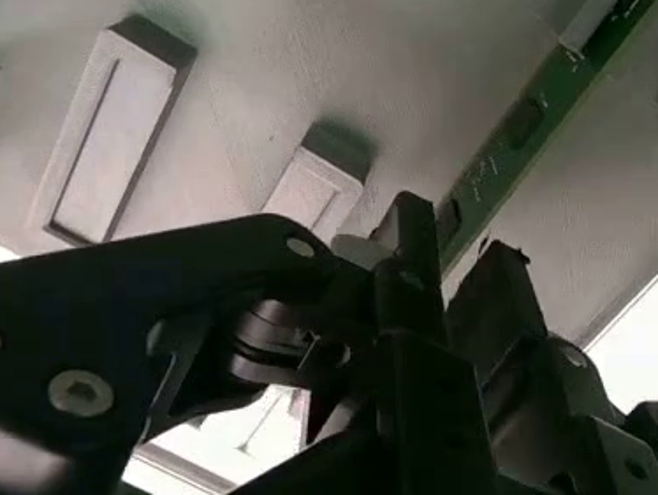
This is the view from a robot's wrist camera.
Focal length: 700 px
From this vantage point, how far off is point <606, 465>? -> Roughly 3.4 inches from the viewpoint.
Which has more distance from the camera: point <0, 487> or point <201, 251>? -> point <201, 251>
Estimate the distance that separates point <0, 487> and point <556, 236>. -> I get 5.5 inches.
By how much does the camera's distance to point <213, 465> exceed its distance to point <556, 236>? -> Around 2.5 inches, I think.
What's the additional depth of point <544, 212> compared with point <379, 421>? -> Roughly 3.1 inches.
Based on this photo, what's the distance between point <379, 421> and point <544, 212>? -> It's about 3.8 inches.
